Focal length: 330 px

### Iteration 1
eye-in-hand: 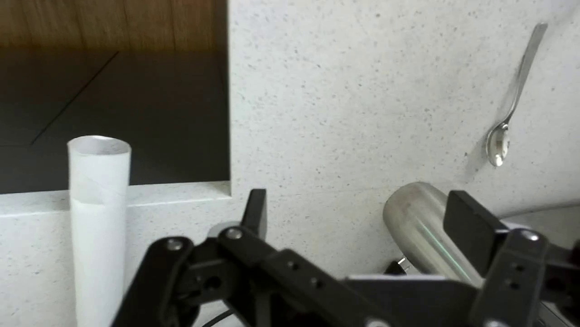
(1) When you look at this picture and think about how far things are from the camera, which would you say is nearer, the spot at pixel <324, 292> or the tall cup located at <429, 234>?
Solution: spot at pixel <324, 292>
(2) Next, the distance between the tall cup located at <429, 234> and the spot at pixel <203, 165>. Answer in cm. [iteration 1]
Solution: 29.6
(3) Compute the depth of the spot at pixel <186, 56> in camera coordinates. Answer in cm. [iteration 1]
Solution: 109.1

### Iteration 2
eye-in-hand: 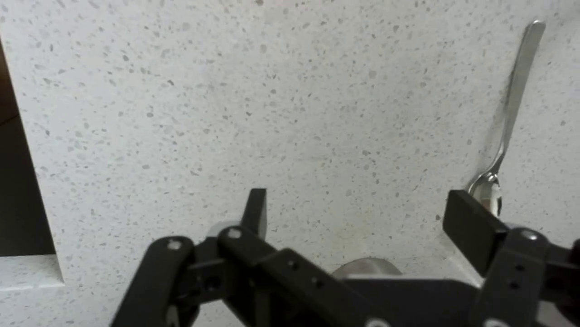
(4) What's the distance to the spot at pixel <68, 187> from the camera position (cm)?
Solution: 20.9
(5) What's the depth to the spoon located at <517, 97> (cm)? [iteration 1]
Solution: 38.4

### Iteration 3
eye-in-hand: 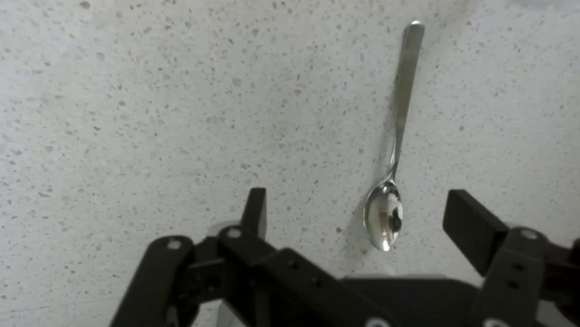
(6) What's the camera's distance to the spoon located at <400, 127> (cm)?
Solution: 23.9
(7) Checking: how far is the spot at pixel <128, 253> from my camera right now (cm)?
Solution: 23.0
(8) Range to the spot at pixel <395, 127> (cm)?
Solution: 23.9
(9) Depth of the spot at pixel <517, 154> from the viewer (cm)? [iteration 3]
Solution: 27.9

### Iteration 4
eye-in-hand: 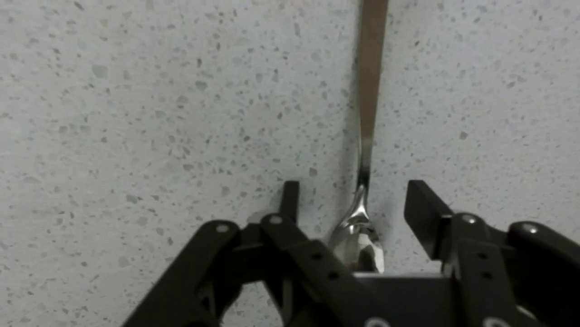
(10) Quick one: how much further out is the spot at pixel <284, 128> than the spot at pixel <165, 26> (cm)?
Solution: 2.3
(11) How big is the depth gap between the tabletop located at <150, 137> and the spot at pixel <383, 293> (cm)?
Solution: 5.5
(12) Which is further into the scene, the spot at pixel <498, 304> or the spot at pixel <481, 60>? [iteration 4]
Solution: spot at pixel <481, 60>
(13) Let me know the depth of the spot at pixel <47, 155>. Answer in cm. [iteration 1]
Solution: 45.8
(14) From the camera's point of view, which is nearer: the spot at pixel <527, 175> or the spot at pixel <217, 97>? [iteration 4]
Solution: spot at pixel <217, 97>
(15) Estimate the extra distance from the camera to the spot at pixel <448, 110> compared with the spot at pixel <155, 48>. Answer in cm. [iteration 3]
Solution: 6.3
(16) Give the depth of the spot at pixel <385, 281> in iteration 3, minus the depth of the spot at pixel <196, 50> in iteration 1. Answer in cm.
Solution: -111.0
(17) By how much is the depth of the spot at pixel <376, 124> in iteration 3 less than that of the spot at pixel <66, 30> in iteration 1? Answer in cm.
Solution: 83.2
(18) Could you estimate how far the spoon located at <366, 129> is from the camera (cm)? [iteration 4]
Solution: 16.1
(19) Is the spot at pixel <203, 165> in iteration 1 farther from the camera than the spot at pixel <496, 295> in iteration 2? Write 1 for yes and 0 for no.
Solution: 1
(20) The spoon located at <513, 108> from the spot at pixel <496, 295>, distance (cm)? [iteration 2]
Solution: 22.1
